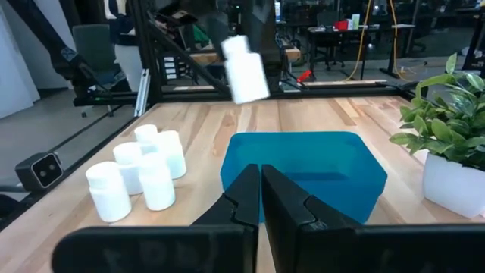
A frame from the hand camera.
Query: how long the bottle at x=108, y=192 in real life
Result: 7.8 cm
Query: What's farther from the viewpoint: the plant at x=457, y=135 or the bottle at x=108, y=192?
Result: The bottle
